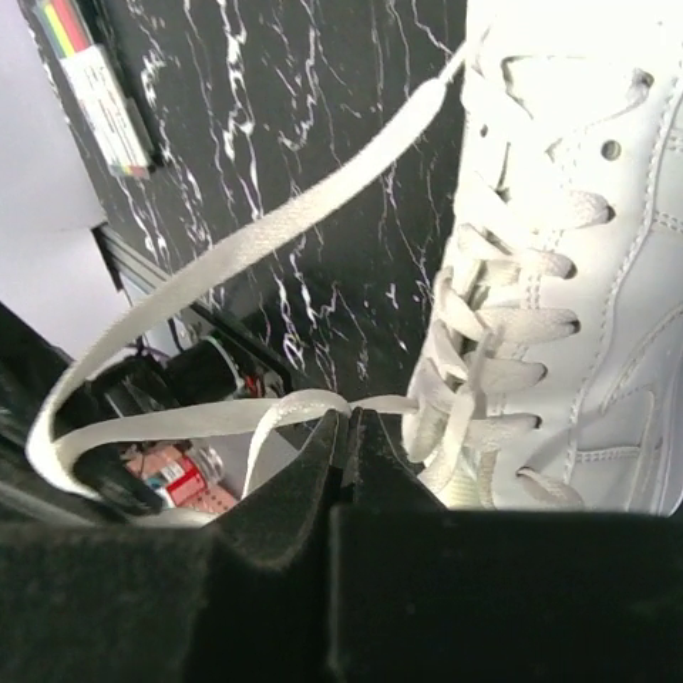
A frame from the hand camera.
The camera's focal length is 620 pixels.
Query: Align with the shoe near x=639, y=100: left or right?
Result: For the shoe near x=639, y=100, it's right.
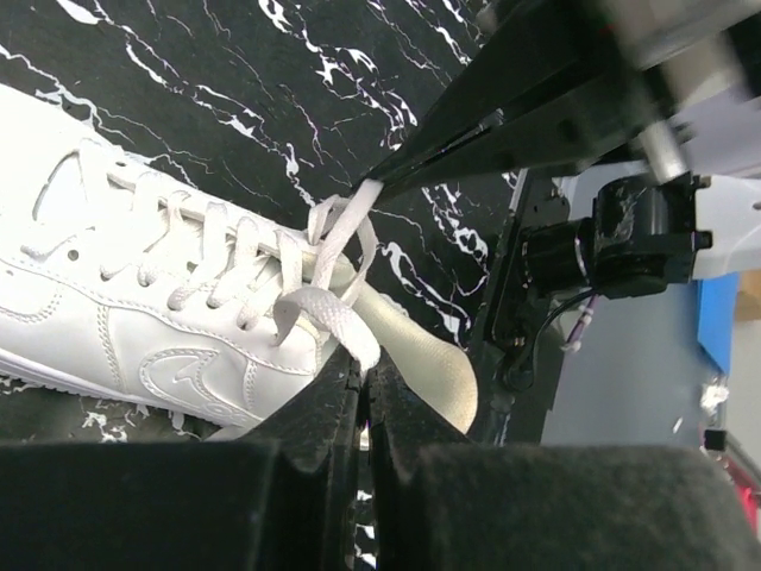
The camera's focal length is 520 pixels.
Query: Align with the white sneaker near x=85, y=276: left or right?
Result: For the white sneaker near x=85, y=276, it's left.
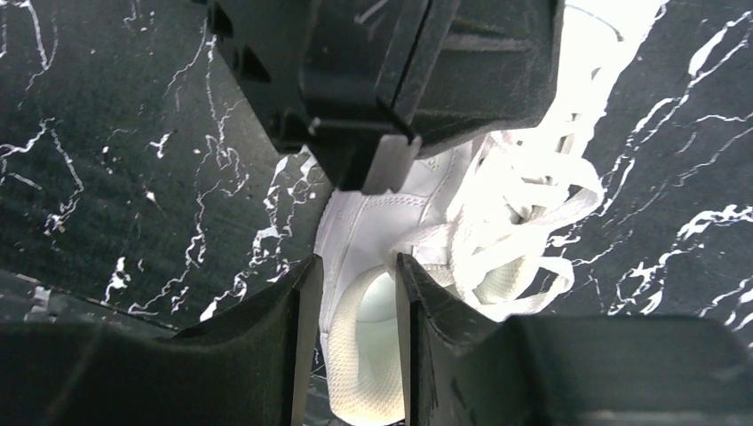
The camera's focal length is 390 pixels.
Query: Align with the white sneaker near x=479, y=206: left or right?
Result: For the white sneaker near x=479, y=206, it's right.
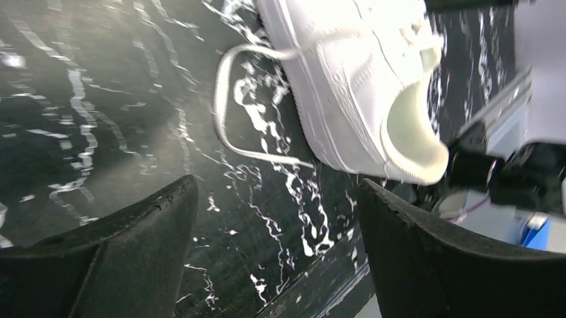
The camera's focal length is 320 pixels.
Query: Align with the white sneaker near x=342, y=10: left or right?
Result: For the white sneaker near x=342, y=10, it's right.
